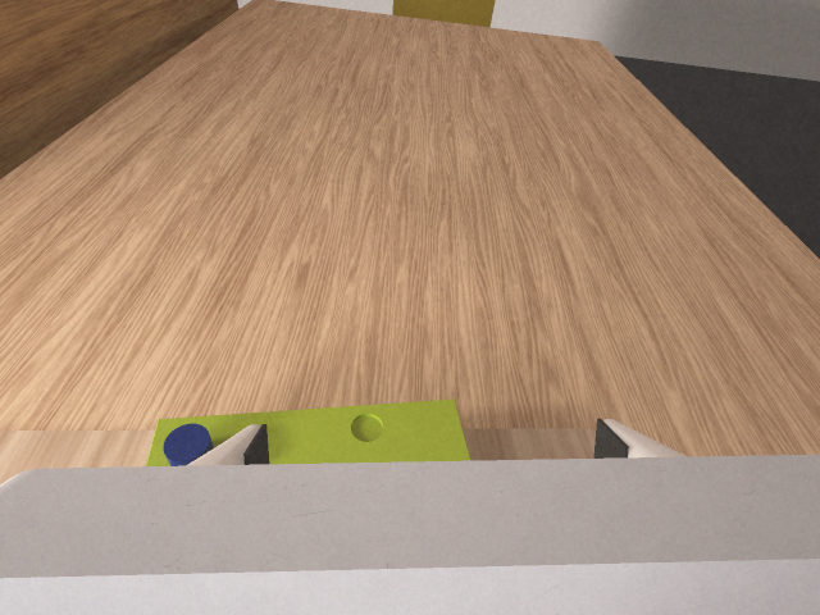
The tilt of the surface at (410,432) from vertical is 90 degrees.
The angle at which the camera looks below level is 43 degrees.
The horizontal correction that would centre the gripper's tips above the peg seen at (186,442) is 13.2 centimeters.
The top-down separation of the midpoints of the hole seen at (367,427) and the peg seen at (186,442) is 10.1 centimeters.
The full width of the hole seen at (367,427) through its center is 2.1 centimeters.
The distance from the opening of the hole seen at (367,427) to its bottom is 0.3 centimeters.
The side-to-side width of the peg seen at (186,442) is 2.4 centimeters.
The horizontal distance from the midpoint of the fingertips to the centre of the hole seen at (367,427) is 9.2 centimeters.
